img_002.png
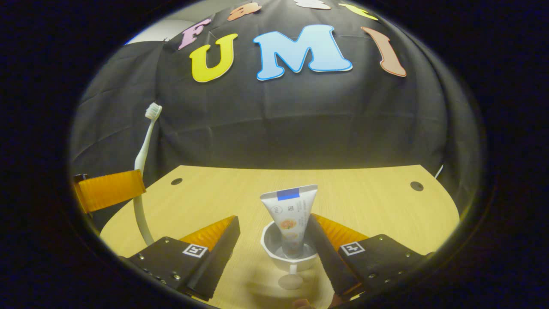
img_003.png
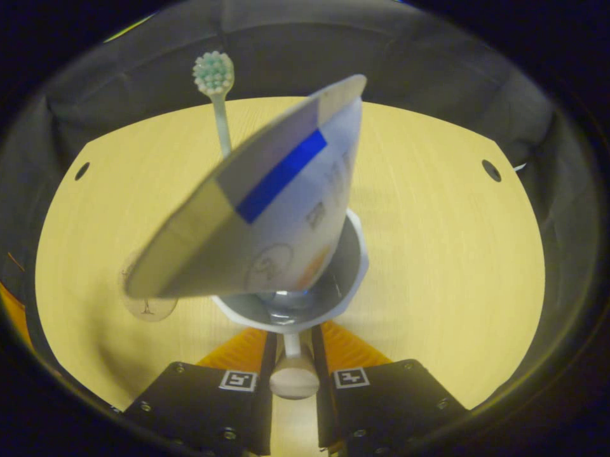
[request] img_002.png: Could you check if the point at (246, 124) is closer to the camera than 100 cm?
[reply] Yep
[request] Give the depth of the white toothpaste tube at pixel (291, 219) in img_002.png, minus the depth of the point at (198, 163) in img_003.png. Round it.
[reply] -11 cm
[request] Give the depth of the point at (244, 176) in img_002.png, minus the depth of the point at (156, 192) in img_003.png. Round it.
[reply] 24 cm
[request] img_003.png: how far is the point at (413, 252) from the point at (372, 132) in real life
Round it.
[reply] Approx. 20 cm
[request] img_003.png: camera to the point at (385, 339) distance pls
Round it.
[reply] Approx. 15 cm
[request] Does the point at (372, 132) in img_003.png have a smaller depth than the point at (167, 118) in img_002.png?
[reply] Yep
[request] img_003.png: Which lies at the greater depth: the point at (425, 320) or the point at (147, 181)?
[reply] The point at (147, 181)
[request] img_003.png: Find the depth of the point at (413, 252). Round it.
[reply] Approx. 19 cm
